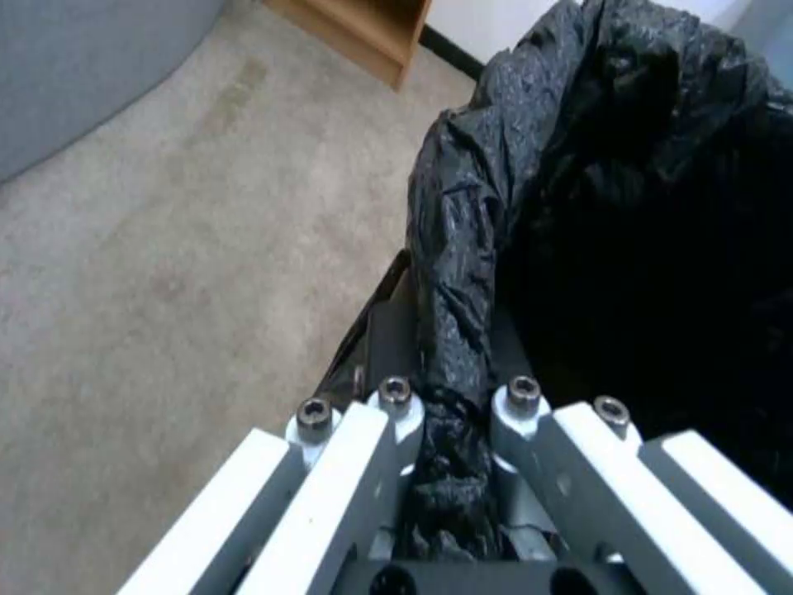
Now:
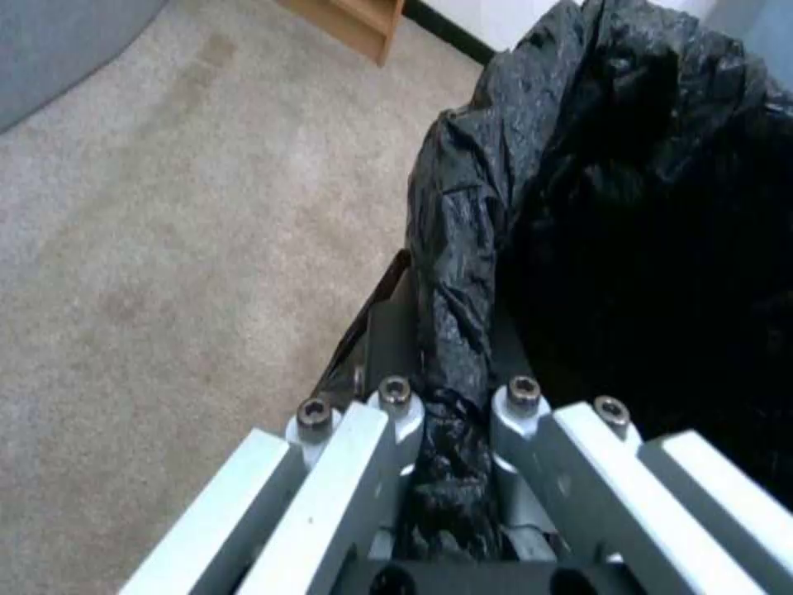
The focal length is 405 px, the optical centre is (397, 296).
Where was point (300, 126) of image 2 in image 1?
[321, 143]
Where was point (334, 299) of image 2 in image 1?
[344, 297]
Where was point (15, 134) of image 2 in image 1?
[87, 141]
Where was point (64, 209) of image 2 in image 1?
[124, 205]
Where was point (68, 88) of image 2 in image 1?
[128, 103]
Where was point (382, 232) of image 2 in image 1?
[390, 242]
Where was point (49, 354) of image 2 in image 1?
[111, 322]
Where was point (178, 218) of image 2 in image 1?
[214, 218]
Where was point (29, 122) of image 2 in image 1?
[97, 132]
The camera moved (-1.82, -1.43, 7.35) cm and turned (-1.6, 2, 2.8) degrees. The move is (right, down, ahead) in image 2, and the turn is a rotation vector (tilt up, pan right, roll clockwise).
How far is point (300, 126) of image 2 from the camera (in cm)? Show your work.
In image 1: (321, 143)
Lens distortion: small, but non-square pixels can throw off triangulation
Depth: about 69.4 cm
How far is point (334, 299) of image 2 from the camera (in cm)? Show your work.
In image 1: (344, 297)
Lens distortion: small
Without the rotation = (344, 297) rotated by (1.6, -2, -2.8) degrees = (329, 289)
Shift in y = 289 - 299 = -10 px
Pixels from centre = 289 - 296 = -7 px
Depth = (focal length * move down - pixels from centre * move ahead) / shift = (405 * (-1.43) - (-7) * 7.35) / (-10) = (-579.15 - (-51.45)) / (-10) = -527.7 / (-10) = 52.8 cm
